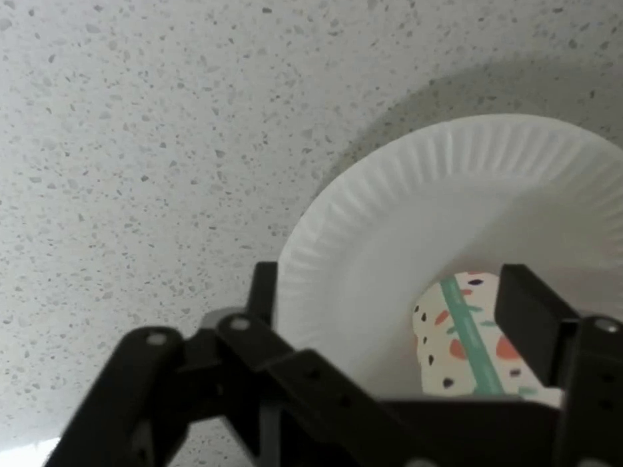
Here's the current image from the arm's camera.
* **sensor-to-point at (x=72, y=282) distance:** 26 cm
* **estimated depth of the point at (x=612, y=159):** 25 cm
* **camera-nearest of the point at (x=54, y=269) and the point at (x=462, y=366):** the point at (x=462, y=366)
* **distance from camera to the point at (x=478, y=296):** 25 cm
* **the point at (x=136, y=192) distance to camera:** 25 cm
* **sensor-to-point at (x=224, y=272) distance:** 27 cm
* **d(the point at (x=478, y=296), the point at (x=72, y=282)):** 21 cm
